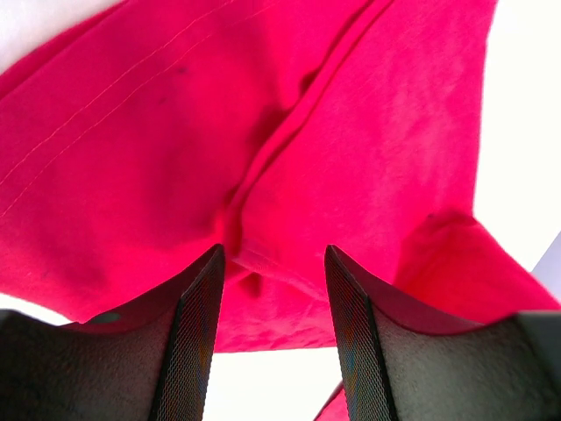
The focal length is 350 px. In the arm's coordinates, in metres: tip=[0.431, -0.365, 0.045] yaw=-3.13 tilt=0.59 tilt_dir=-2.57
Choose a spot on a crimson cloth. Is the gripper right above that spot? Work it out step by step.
Crimson cloth: at (277, 131)
Where the gripper would land: (258, 237)
Offset right in the image ≈ 0.013 m
Offset up in the image ≈ 0.048 m
Image right, in the arm's axes = (cos(yaw), sin(yaw)) = (cos(-3.13), sin(-3.13)) = (-1.000, -0.012)
Image up, in the arm's axes = (-sin(yaw), cos(yaw)) = (0.012, -1.000)
Move = offset right · image right + offset up · image up = 0.013 · (-1.000, -0.012) + 0.048 · (0.012, -1.000) = (-0.012, -0.048) m
New position = tip + move = (0.431, -0.365) + (-0.012, -0.048) = (0.419, -0.413) m
Length of the move = √((-0.012)² + (-0.048)²) = 0.049 m
Lined up (within 0.02 m)? 0.049 ≥ 0.02, so no
